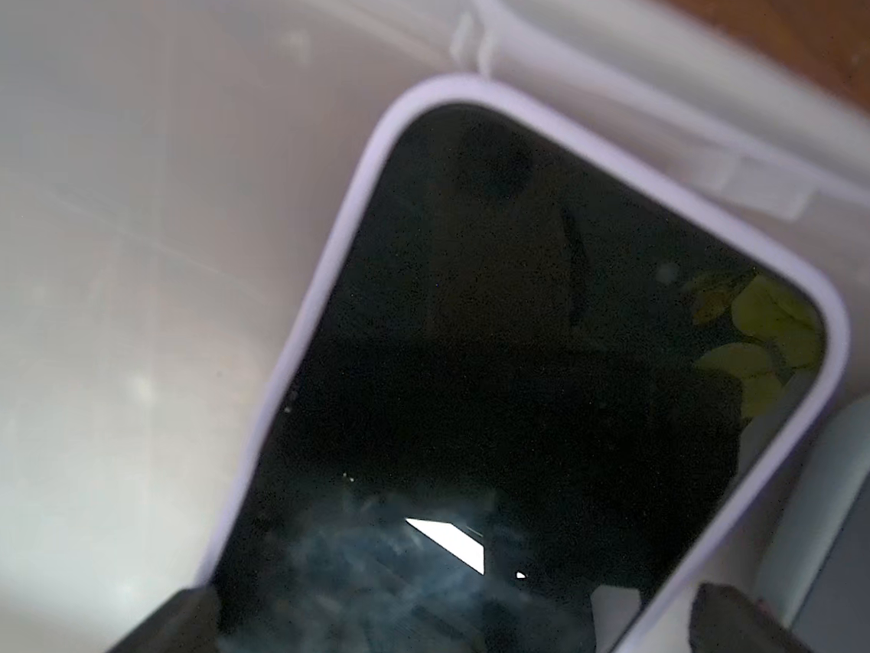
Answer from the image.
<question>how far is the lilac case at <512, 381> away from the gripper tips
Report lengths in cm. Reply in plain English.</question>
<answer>Straight-line range from the fingertips to the lilac case at <512, 381>: 4.5 centimetres.</answer>
